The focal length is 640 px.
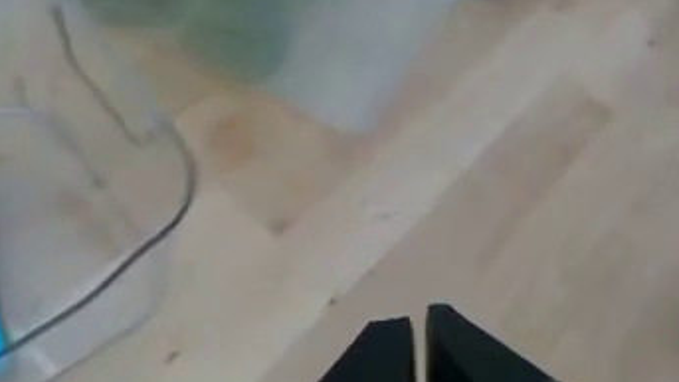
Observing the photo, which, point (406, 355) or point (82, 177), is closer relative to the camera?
point (406, 355)

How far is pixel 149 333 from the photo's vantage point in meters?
0.31

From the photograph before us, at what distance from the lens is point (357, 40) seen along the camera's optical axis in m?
0.32

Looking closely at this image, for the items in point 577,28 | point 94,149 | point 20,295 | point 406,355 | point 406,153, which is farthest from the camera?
point 577,28

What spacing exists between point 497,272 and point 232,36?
201 millimetres

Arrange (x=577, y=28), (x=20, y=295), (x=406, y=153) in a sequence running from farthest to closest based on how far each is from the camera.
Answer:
(x=577, y=28) > (x=406, y=153) > (x=20, y=295)

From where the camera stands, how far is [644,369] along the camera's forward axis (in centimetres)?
35.8

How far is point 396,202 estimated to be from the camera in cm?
37.5

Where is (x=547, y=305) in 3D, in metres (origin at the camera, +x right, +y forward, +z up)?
(0.120, 0.364, -0.066)

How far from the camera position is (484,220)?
383 mm

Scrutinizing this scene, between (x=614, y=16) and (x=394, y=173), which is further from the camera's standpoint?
(x=614, y=16)

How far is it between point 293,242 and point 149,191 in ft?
0.27

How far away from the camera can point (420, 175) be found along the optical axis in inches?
15.27

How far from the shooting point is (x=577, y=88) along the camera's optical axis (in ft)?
1.50

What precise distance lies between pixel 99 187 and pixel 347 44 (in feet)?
0.48

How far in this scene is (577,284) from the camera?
376 millimetres

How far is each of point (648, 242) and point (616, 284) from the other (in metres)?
0.04

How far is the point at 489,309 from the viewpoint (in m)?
0.35

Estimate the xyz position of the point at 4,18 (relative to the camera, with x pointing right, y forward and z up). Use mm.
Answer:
(-192, 374, 99)

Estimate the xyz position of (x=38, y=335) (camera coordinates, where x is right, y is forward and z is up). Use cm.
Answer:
(-13.8, 29.4, -6.7)

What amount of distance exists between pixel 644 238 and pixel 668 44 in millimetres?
190

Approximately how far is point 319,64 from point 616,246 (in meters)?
0.22

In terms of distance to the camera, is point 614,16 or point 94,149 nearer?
point 94,149
